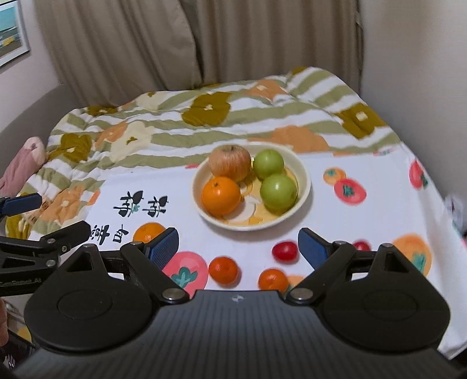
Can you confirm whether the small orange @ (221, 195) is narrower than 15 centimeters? yes
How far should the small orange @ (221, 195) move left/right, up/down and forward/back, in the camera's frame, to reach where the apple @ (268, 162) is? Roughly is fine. 7 centimeters to the right / 5 centimeters up / 4 centimeters forward
